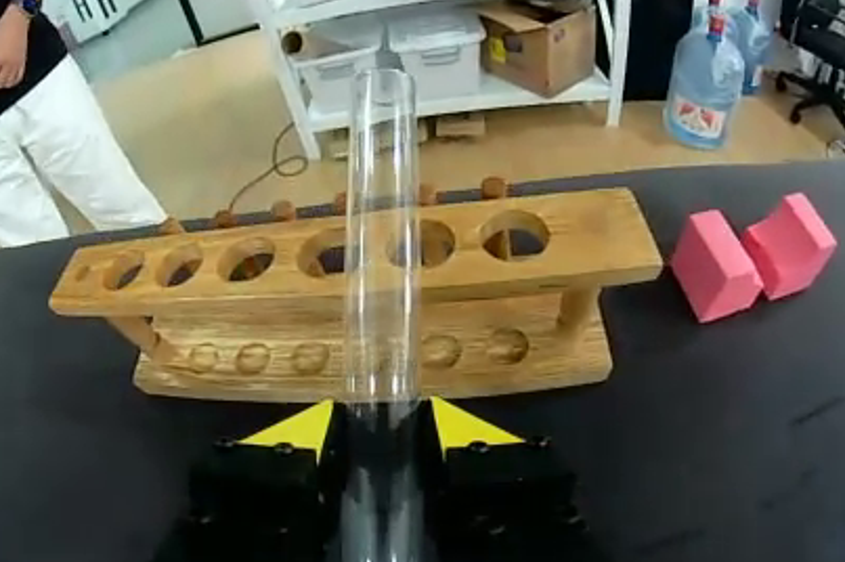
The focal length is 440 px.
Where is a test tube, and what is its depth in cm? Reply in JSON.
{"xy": [382, 500], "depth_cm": 9.2}
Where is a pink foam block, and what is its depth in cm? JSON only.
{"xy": [711, 267], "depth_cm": 16.8}
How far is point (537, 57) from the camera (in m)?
1.274
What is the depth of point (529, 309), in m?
0.192
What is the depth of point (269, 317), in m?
0.218
